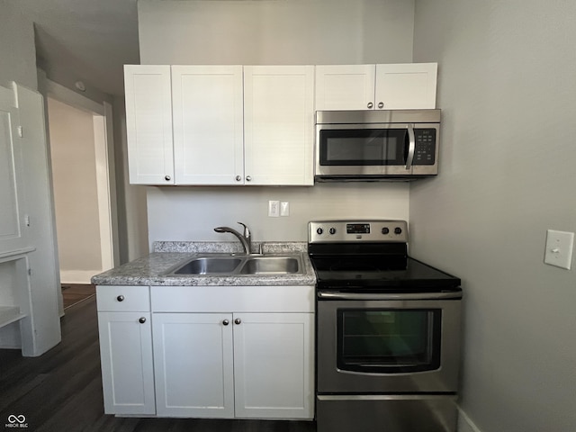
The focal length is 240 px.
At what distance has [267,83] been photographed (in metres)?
1.54

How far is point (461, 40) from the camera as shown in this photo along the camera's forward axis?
1.31 metres

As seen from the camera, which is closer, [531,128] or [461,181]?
[531,128]

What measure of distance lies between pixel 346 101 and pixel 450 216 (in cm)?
95

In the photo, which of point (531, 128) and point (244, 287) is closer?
point (531, 128)

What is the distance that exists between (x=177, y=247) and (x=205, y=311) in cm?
79

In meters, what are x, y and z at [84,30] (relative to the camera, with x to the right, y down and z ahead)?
(-1.79, -1.63, 2.12)

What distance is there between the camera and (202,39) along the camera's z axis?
5.92ft

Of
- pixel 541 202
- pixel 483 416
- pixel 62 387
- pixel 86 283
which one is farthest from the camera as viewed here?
pixel 86 283

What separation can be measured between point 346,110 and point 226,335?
153 centimetres

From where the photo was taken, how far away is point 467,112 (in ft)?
4.18

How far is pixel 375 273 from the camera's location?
1383mm

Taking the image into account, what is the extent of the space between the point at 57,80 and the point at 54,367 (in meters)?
2.91

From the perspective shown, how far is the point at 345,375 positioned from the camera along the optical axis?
4.10ft

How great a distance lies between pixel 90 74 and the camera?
2898 mm

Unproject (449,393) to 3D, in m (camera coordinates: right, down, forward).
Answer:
(0.85, 0.93, 1.26)

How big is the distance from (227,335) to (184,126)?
1309mm

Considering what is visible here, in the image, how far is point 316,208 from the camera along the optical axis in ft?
6.27

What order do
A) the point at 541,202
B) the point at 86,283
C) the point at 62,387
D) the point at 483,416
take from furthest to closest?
1. the point at 86,283
2. the point at 62,387
3. the point at 483,416
4. the point at 541,202

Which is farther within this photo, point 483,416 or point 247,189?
point 247,189

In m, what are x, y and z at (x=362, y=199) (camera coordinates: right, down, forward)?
(0.59, -0.13, 1.91)

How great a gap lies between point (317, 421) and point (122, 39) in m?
3.35

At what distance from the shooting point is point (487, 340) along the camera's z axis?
3.78ft
